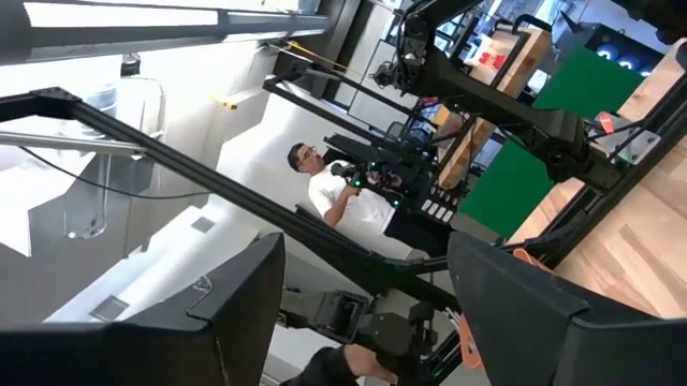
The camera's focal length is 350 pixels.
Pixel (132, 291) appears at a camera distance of 383 centimetres.
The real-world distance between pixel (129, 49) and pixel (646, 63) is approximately 259 centimetres.
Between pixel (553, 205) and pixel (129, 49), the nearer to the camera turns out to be pixel (553, 205).
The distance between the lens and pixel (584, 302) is 6 centimetres.
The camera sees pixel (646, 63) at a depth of 178 centimetres.
